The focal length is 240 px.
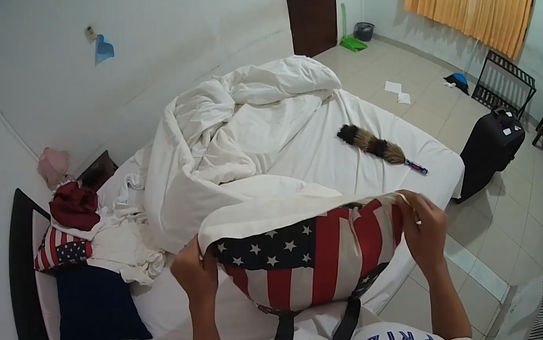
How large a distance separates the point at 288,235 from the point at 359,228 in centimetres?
11.4

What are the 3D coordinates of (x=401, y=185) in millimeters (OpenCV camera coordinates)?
(546, 61, 908)

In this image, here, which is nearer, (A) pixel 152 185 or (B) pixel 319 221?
(B) pixel 319 221

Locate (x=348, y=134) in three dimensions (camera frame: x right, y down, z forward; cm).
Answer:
(35.8, -17.1, 108.2)

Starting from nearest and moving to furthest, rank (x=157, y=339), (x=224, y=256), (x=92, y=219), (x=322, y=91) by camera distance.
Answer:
(x=224, y=256), (x=157, y=339), (x=92, y=219), (x=322, y=91)

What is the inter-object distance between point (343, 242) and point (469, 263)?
4.891 ft

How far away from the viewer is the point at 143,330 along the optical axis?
2.315 ft

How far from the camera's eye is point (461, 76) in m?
2.013

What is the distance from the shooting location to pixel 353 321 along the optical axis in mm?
315

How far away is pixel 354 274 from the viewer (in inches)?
13.94

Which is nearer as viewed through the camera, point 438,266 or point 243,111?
point 438,266

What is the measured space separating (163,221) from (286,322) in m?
0.737

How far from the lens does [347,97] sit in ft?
4.237

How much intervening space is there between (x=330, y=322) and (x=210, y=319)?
0.682 feet

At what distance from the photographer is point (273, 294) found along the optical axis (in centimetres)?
40.4

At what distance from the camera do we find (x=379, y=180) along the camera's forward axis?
0.951m

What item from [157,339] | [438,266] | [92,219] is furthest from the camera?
[92,219]

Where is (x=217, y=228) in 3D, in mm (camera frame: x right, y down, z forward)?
(-84, 88, 355)

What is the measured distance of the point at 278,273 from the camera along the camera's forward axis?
0.375m

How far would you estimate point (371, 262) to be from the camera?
0.353 metres

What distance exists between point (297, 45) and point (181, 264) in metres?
2.776

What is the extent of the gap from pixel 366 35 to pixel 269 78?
2.552m

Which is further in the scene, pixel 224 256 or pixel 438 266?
pixel 224 256
